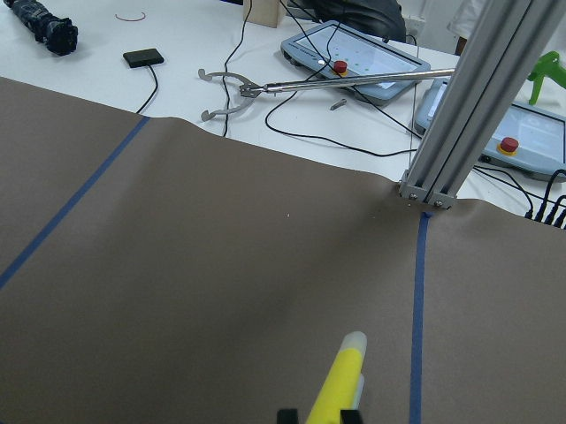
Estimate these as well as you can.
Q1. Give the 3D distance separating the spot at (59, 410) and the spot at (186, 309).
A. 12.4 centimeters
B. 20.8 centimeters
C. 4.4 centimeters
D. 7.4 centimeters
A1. A

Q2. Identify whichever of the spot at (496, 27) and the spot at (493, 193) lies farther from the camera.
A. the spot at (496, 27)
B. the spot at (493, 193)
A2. B

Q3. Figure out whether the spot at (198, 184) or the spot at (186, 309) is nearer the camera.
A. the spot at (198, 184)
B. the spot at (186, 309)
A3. B

